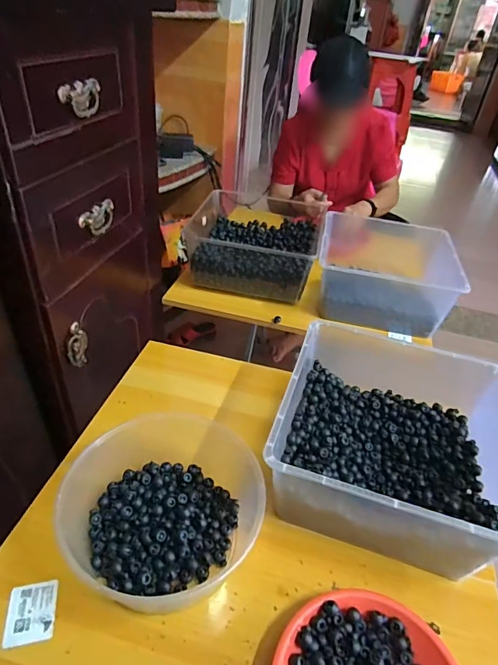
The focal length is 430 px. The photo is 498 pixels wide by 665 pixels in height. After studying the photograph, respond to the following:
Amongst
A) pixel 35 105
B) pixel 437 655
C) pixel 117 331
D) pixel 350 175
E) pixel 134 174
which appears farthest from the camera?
pixel 350 175

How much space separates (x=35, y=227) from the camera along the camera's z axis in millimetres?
558

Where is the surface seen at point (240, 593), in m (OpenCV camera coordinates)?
(-0.010, 0.305, 0.501)

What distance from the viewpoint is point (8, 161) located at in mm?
490

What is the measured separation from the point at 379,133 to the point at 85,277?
0.984 metres

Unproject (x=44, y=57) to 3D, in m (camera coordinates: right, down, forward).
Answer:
(-0.239, -0.321, 0.500)

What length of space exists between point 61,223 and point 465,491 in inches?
26.15

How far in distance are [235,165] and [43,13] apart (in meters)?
1.246

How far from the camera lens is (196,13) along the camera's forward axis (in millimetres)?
1200

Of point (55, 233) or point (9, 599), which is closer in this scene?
point (9, 599)

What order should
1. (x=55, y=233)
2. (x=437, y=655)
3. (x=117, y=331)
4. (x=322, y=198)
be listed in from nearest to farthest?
1. (x=437, y=655)
2. (x=55, y=233)
3. (x=117, y=331)
4. (x=322, y=198)

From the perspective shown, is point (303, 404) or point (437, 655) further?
point (303, 404)

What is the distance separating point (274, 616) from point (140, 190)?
689mm

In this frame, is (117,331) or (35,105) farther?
(117,331)

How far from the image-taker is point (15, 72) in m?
0.466

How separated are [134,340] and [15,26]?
57.9 cm

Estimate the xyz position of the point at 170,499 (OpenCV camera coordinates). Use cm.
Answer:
(-10.1, 21.5, 55.1)

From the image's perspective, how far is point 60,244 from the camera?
1.997 feet

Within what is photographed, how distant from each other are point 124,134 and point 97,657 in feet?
2.298

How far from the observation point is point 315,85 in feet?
3.844

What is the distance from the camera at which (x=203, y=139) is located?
1.503 metres

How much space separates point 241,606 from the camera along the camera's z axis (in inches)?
19.31

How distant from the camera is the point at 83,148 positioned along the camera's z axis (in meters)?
0.602
